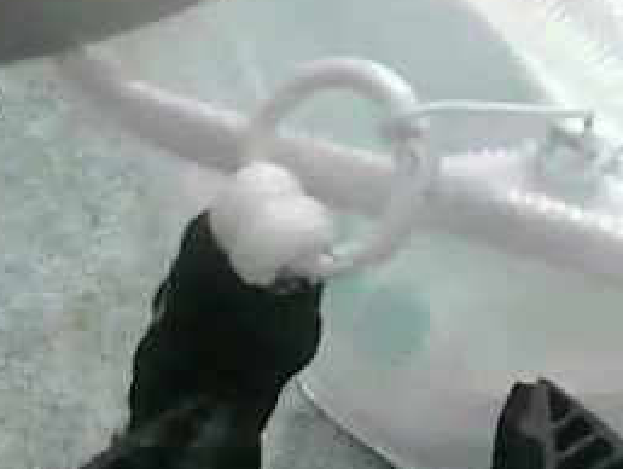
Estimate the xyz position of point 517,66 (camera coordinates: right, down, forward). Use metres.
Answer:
(0.029, -0.024, 0.155)

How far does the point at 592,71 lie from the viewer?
0.495 ft

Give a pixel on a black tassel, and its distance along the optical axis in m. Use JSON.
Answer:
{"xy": [220, 342], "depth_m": 0.142}

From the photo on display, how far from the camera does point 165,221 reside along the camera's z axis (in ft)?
1.20

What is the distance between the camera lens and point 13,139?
39.5 centimetres

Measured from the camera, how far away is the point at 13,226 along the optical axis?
0.37m

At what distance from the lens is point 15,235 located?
1.199ft

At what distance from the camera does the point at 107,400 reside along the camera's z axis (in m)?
0.32

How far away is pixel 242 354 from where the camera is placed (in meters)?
0.14

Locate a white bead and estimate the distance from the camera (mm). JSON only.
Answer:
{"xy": [269, 216], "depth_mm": 139}

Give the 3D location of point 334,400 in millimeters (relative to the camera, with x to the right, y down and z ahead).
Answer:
(7, 47, 311)

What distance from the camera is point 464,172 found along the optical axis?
149 millimetres

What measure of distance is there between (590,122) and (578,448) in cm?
4.8

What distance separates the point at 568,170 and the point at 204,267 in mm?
51
